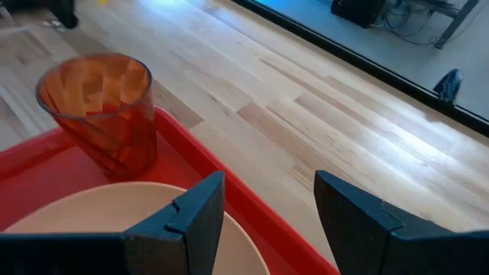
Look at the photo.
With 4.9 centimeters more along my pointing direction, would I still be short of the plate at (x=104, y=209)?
Yes.
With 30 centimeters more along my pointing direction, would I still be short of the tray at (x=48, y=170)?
No.
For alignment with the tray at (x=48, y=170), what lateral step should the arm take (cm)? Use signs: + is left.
+23.7
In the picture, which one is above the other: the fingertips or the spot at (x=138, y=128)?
The spot at (x=138, y=128).
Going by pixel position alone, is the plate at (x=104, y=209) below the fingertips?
Yes.
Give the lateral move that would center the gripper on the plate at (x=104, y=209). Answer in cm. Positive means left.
+15.1
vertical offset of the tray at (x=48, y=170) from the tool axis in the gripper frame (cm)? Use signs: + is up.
-7.6
